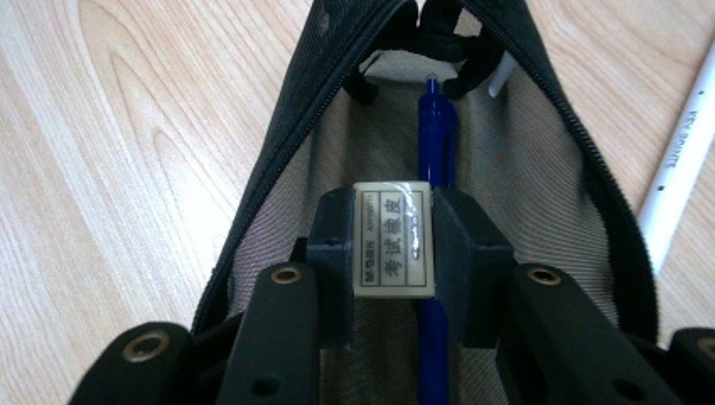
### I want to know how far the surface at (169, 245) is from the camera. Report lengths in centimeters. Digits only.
15.8

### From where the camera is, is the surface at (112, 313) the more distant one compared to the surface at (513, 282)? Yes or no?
Yes.

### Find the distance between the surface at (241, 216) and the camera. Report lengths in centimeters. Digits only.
7.3

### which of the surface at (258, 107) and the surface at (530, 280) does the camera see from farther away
surface at (258, 107)

